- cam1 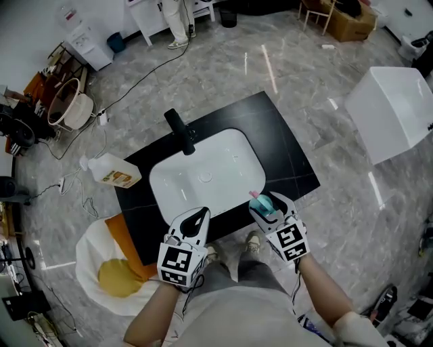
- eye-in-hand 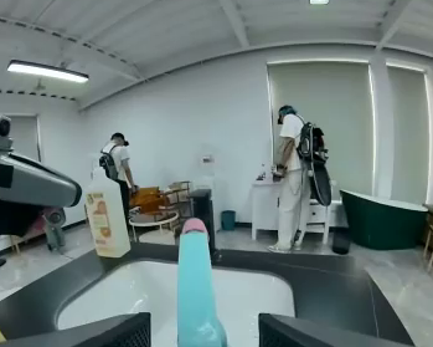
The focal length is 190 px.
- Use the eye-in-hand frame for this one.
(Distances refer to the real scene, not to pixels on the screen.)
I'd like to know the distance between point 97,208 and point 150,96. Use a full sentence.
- In the real scene, point 97,208 and point 150,96 are separated by 3.29 m, point to point.
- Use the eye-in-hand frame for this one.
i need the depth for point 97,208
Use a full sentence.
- Point 97,208 sits 0.46 m from the camera.
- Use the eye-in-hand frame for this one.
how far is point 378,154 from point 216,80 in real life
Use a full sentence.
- Measured in 3D, the distance from point 216,80 to point 378,154 is 2.61 m.
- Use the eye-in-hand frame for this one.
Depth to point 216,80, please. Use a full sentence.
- The distance between the lens and point 216,80 is 2.91 m.
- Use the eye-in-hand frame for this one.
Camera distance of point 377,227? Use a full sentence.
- Relative to the camera, point 377,227 sits at a depth of 1.75 m.
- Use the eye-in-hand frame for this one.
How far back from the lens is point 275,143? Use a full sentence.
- Seen from the camera, point 275,143 lies at a depth of 2.72 m.
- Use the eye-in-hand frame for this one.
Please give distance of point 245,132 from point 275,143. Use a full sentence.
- From point 245,132 to point 275,143 it is 0.46 m.
